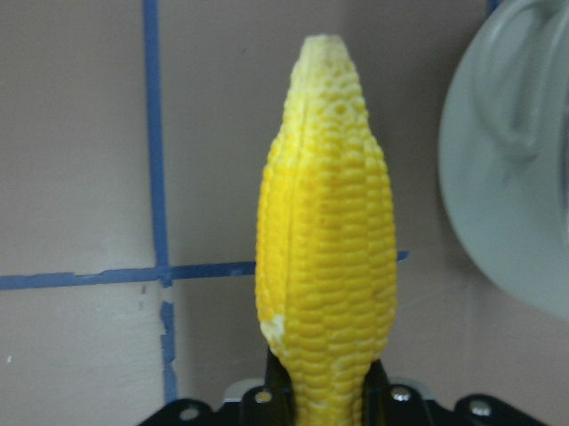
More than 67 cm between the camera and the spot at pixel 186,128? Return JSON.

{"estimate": false}

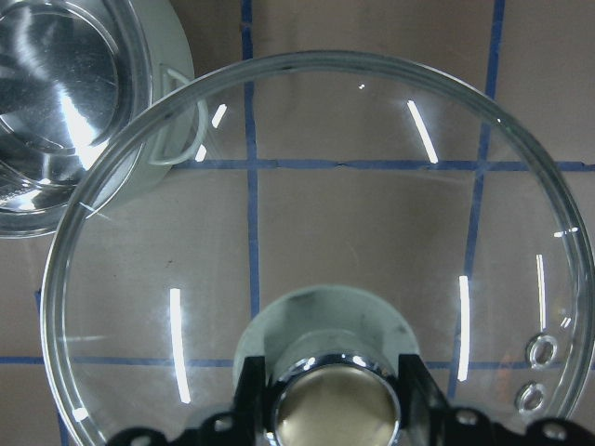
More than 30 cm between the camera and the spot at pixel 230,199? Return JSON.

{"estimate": true}

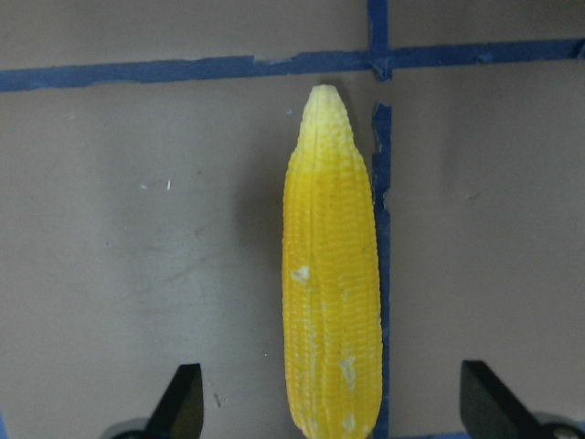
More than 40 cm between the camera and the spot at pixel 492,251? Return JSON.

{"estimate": false}

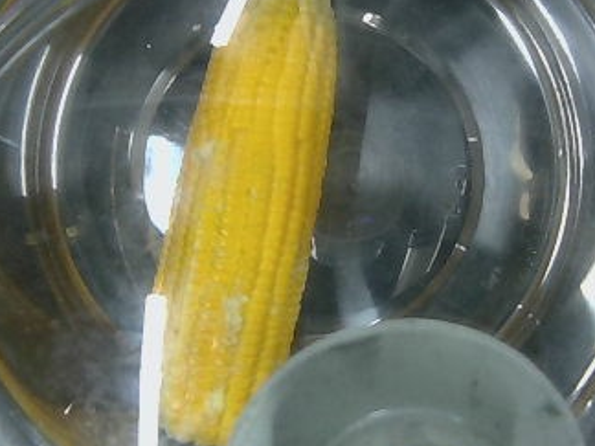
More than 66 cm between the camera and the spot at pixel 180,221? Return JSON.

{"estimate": false}

